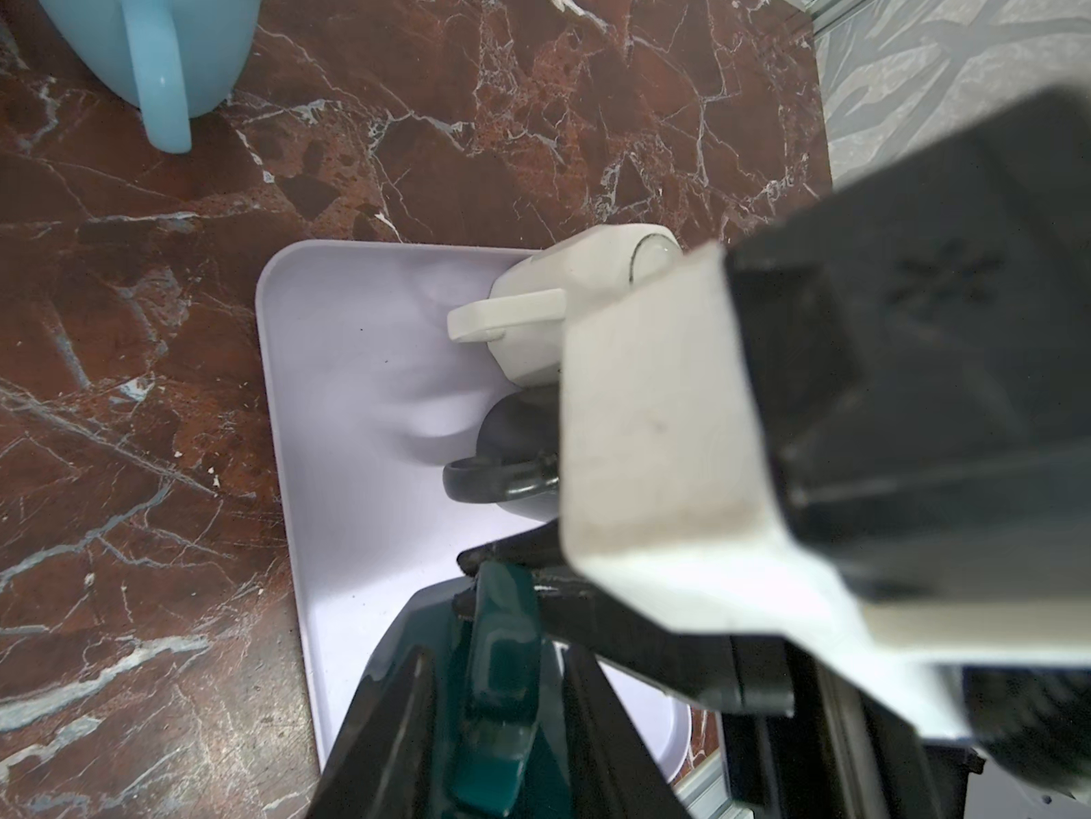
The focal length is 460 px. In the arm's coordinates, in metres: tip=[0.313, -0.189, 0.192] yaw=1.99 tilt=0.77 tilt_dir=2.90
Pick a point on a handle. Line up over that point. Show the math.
Handle: at (477, 323)
Where the gripper would land: (480, 661)
Gap right in the image ≈ 0.065 m
Gap up in the image ≈ 0.110 m
Image right, in the arm's axes = (cos(yaw), sin(yaw)) = (cos(1.99), sin(1.99)) = (-0.407, 0.913)
Image up, in the arm's axes = (-sin(yaw), cos(yaw)) = (-0.913, -0.407)
Move = gap right · image right + gap up · image up = 0.065 · (-0.407, 0.913) + 0.110 · (-0.913, -0.407) = (-0.127, 0.015) m
Target = tip + move = (0.313, -0.189) + (-0.127, 0.015) = (0.186, -0.174) m
Distance to move = √((-0.127)² + 0.015²) = 0.128 m
Lined up to begin with (within 0.02 m)? 0.128 ≥ 0.02, so no
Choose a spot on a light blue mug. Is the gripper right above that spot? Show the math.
Light blue mug: at (166, 49)
Where the gripper would land: (480, 661)
Gap right in the image ≈ -0.071 m
Gap up in the image ≈ 0.164 m
Image right, in the arm's axes = (cos(yaw), sin(yaw)) = (cos(1.99), sin(1.99)) = (-0.407, 0.913)
Image up, in the arm's axes = (-sin(yaw), cos(yaw)) = (-0.913, -0.407)
Move = gap right · image right + gap up · image up = -0.071 · (-0.407, 0.913) + 0.164 · (-0.913, -0.407) = (-0.121, -0.132) m
Target = tip + move = (0.313, -0.189) + (-0.121, -0.132) = (0.192, -0.321) m
Distance to move = √((-0.121)² + (-0.132)²) = 0.179 m
Lined up (within 0.02 m)? 0.179 ≥ 0.02, so no
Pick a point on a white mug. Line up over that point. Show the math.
White mug: at (586, 272)
Where the gripper would land: (480, 661)
Gap right in the image ≈ 0.102 m
Gap up in the image ≈ 0.129 m
Image right, in the arm's axes = (cos(yaw), sin(yaw)) = (cos(1.99), sin(1.99)) = (-0.407, 0.913)
Image up, in the arm's axes = (-sin(yaw), cos(yaw)) = (-0.913, -0.407)
Move = gap right · image right + gap up · image up = 0.102 · (-0.407, 0.913) + 0.129 · (-0.913, -0.407) = (-0.159, 0.041) m
Target = tip + move = (0.313, -0.189) + (-0.159, 0.041) = (0.154, -0.148) m
Distance to move = √((-0.159)² + 0.041²) = 0.164 m
Lined up to begin with (within 0.02 m)? 0.164 ≥ 0.02, so no
